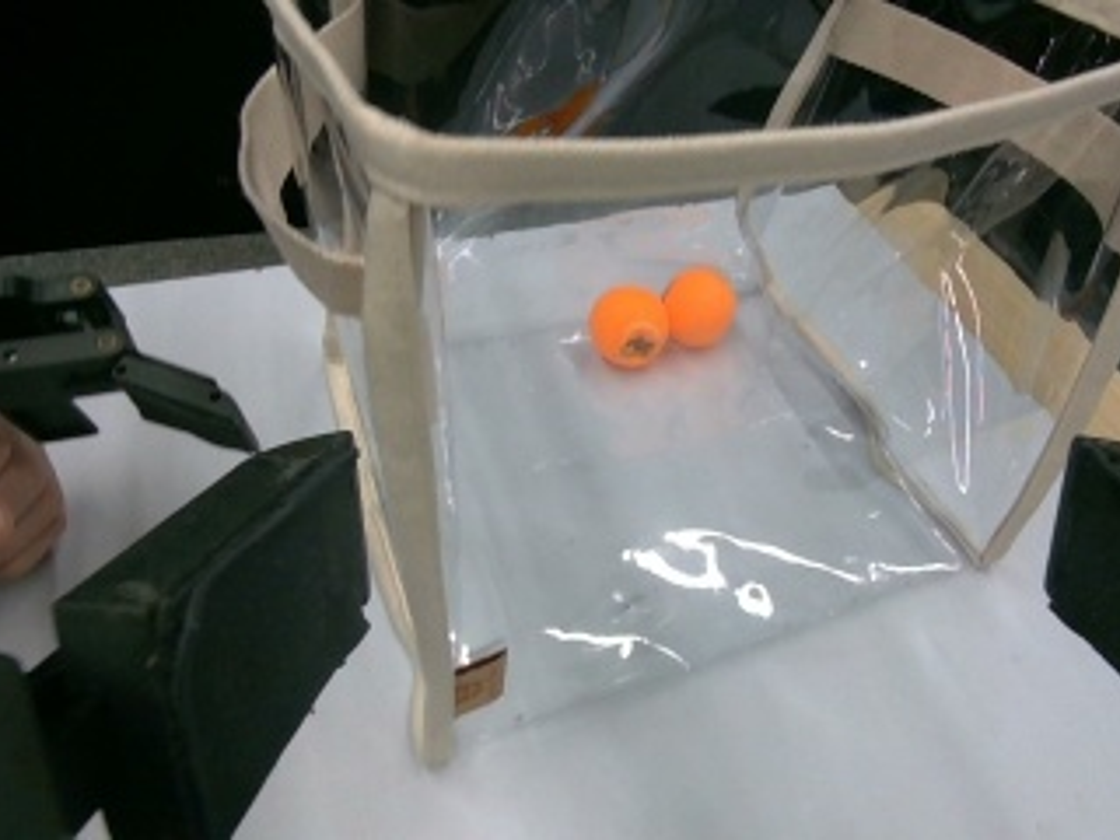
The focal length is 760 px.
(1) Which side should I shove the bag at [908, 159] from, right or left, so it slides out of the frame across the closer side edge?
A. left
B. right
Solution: A
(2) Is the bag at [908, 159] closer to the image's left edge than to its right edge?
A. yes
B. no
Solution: B
